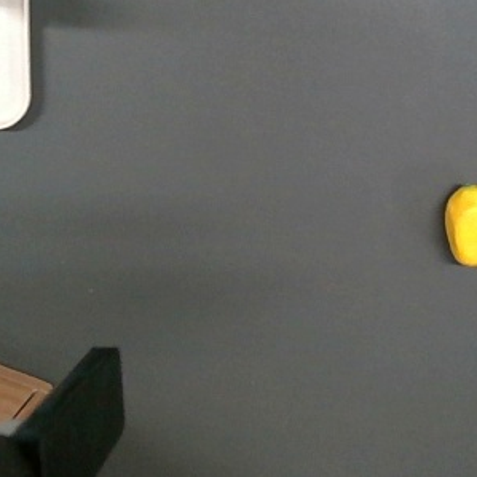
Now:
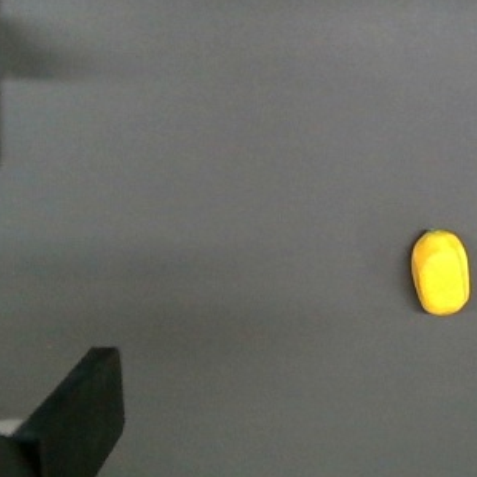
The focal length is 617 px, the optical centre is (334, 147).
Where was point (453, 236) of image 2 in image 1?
out of view
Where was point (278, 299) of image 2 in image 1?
[314, 248]
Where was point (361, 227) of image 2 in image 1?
[397, 180]
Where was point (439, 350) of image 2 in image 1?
[467, 300]
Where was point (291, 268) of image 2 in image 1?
[327, 219]
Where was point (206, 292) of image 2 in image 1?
[245, 241]
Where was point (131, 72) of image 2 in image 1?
[175, 22]
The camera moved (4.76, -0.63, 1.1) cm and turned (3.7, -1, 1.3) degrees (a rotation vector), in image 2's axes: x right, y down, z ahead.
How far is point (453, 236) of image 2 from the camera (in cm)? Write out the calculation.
Match in image 1: out of view, so can't triangulate
Depth by eye ~ 57.2 cm
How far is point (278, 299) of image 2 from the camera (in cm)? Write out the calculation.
Match in image 1: (314, 248)
Lens distortion: small
Without the rotation = (314, 248) rotated by (-3.7, 1, -1.3) degrees = (327, 290)
Shift in x = 327 - 278 = 49 px
Pixels from centre = 327 - 334 = -7 px
Depth = (focal length * move right - pixels from centre * move ahead) / shift = (617 * 4.76 - (-7) * 1.1) / 49 = (2936.92 - (-7.7)) / 49 = 2944.62 / 49 = 60.1 cm
